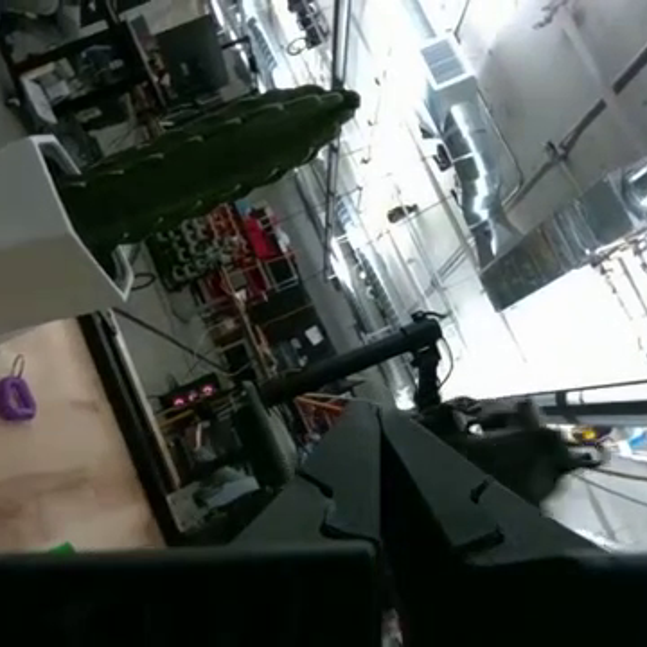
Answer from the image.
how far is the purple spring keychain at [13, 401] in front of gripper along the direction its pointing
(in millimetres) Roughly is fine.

Roughly 243 mm.

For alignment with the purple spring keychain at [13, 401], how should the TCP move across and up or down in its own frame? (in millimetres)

Left 217 mm / down 119 mm.

